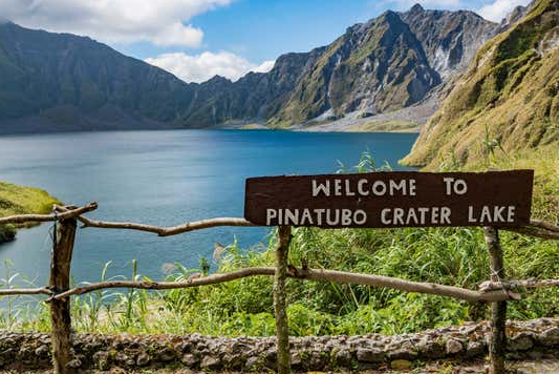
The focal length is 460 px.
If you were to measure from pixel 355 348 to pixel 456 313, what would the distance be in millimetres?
1506

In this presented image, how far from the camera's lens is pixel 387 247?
23.2 ft

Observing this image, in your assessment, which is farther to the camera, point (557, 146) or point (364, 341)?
point (557, 146)

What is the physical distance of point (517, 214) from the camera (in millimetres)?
3595

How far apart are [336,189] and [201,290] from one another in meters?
3.98

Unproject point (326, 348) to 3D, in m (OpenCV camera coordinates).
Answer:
(0.42, 1.40, 4.14)

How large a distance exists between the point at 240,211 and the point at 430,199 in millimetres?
34321

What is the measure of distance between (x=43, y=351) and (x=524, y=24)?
2601 inches

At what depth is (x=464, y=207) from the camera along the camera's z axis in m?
3.60

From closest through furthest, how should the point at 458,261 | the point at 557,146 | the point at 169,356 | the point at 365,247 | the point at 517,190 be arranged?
the point at 517,190, the point at 169,356, the point at 458,261, the point at 365,247, the point at 557,146

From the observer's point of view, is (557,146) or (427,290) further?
(557,146)

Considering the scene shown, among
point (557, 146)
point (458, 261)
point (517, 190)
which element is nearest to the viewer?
point (517, 190)

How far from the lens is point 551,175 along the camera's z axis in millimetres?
8139

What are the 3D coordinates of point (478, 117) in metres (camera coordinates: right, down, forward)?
(22.34, -7.79, 50.01)

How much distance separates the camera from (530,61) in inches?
2018

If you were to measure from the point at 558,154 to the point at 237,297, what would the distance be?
13.9 m

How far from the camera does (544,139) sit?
1362 inches

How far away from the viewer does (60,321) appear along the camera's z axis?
4119mm

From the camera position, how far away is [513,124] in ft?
128

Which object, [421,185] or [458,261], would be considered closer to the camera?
[421,185]

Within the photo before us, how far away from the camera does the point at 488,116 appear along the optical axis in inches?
1862

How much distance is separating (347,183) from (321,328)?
2.28 m

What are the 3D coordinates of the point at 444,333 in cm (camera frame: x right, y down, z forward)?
(149, 132, 418)
